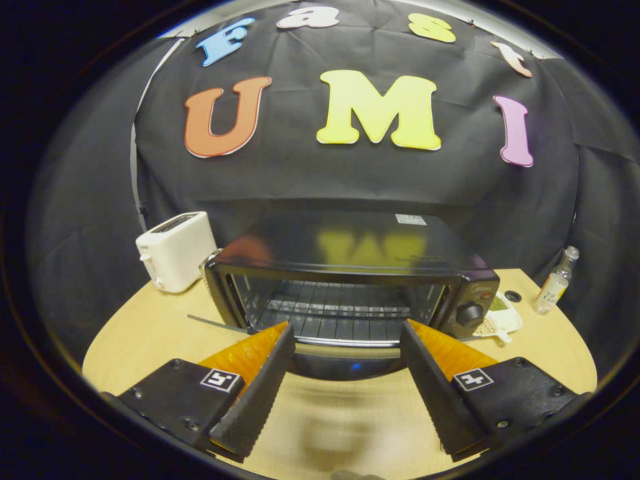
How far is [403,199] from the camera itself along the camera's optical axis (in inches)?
22.34

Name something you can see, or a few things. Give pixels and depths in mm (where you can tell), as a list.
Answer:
- pale packet [500, 320]: 291 mm
- white pop-up toaster [177, 250]: 421 mm
- wooden tabletop [143, 333]
- control knob [470, 315]: 181 mm
- small clear bottle [555, 280]
- toaster oven [343, 280]: 202 mm

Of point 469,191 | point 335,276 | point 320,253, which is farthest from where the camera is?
point 469,191

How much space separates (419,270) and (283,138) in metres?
0.552

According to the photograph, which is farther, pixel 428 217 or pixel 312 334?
pixel 428 217

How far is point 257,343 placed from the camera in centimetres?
11.6

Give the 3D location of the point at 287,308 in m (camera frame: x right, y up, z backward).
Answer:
(-0.061, -0.136, -0.356)

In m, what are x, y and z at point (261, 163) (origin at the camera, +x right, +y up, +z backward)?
(-0.177, 0.254, -0.577)

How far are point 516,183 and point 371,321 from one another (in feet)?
2.282

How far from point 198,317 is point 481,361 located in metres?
0.469

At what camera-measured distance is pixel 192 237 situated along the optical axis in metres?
0.479

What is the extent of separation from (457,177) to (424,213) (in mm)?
172

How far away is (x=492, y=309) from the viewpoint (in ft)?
1.071

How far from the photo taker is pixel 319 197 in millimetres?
596

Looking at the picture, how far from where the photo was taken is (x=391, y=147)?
20.62 inches

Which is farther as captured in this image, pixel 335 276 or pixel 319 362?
pixel 319 362

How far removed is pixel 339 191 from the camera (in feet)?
1.917

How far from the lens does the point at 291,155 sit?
0.563 metres
